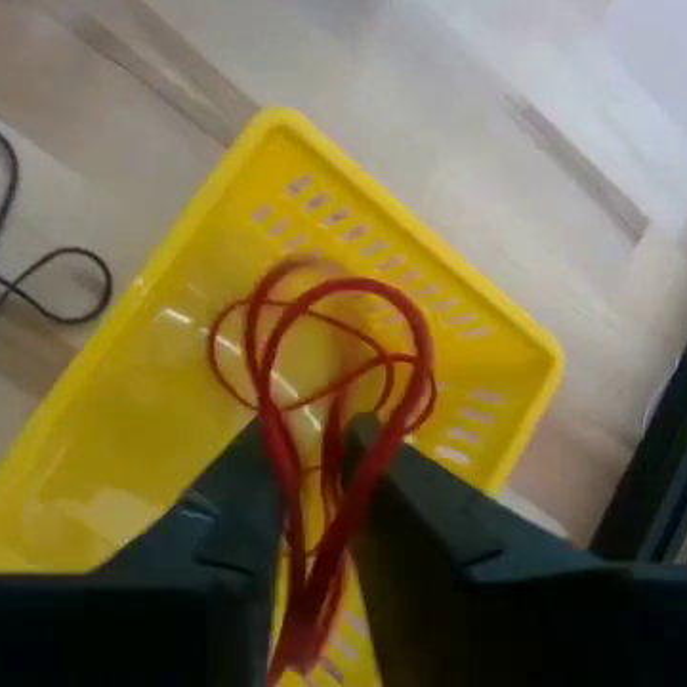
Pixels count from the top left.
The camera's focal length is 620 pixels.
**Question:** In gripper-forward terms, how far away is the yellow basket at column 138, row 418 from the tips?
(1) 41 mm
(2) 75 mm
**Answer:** 2

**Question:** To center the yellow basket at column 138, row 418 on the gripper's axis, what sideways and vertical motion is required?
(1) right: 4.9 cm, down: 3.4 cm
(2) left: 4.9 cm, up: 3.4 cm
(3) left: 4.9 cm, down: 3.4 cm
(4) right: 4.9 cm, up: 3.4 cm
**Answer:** 3

